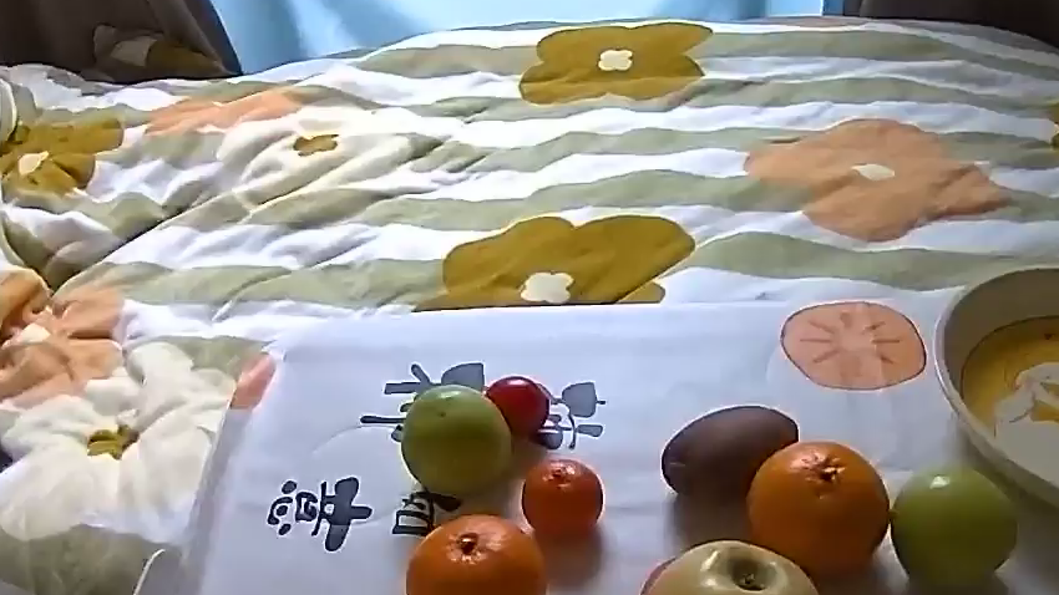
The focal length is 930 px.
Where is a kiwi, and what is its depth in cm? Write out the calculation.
Position in the image: (718, 449)
Opposite edges: (680, 495), (764, 407)
Size in pixels = √((764 − 680)² + (495 − 407)²) = 122 px
Real size ≈ 5.7 cm
Distance = focal length × real size / size in pixels = 930 × 5.7 / 122 = 43.5 cm
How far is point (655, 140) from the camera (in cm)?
111.4
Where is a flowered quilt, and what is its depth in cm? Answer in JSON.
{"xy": [74, 265], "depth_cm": 98.3}
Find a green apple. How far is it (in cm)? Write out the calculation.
Position in the image: (953, 529)
Opposite edges: (954, 466), (954, 588)
Size in pixels = 588 − 466 = 122 px
Real size ≈ 5.2 cm
Distance = focal length × real size / size in pixels = 930 × 5.2 / 122 = 39.6 cm
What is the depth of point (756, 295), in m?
0.857
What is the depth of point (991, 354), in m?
0.501
